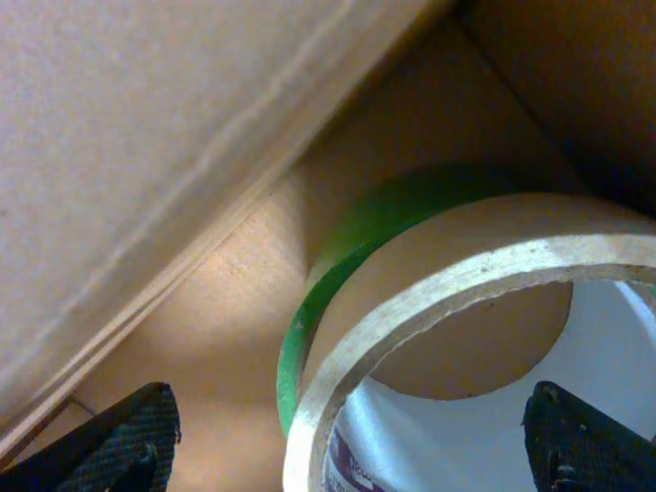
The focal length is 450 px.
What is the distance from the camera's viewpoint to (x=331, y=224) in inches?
5.47

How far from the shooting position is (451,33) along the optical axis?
11.7 centimetres

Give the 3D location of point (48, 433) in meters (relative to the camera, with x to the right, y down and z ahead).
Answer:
(-0.114, 0.077, 0.187)

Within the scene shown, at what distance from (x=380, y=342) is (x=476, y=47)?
91 mm

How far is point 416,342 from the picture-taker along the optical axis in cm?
14.8

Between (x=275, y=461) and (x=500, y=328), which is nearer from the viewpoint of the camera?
(x=500, y=328)

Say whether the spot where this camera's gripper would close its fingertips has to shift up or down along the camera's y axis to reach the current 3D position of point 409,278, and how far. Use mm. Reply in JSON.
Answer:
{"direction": "up", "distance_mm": 29}

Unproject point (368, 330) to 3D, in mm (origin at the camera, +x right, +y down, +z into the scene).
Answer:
(6, 13, 66)

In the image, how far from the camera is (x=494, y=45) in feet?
0.374

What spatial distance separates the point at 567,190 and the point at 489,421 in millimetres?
80

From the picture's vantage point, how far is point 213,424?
0.571 ft

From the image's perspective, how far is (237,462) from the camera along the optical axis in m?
0.179

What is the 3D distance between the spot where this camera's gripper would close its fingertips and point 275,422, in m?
0.086

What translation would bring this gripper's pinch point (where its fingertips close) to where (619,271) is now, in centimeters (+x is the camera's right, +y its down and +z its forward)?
(3.6, -3.0, -3.6)

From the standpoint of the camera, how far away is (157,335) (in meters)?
0.163

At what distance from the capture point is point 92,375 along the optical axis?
172mm

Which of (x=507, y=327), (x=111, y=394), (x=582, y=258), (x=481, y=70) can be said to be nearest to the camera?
(x=582, y=258)

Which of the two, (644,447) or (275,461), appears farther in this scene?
(275,461)

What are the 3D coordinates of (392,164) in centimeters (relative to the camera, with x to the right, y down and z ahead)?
(1.9, -2.4, 13.0)

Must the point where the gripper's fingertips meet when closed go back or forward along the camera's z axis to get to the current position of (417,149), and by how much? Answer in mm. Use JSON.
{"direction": "forward", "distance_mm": 33}

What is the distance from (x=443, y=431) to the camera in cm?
14.6

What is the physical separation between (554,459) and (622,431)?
18 millimetres

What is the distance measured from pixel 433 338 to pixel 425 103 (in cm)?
7.5

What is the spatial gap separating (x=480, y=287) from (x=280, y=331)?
4.07 inches

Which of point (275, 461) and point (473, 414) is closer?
point (473, 414)

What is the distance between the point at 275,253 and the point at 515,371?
0.297 feet

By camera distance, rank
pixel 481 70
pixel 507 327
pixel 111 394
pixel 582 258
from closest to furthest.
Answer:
1. pixel 582 258
2. pixel 481 70
3. pixel 507 327
4. pixel 111 394
